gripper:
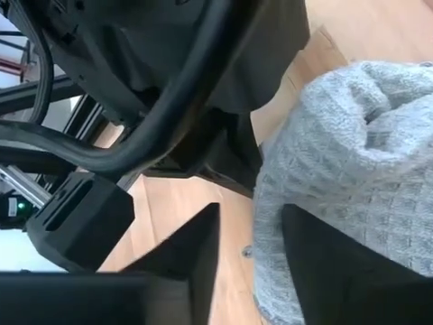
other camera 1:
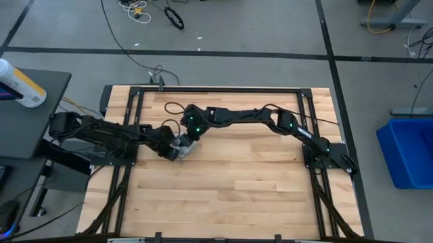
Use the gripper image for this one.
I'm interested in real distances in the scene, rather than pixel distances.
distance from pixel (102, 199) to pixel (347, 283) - 8.3 centimeters
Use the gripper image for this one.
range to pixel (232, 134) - 16.0 centimeters
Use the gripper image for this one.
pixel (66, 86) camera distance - 34.3 centimeters
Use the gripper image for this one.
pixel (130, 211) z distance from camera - 11.3 centimeters
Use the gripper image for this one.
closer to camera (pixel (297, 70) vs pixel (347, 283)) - pixel (347, 283)
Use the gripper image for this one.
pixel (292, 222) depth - 9.4 centimeters
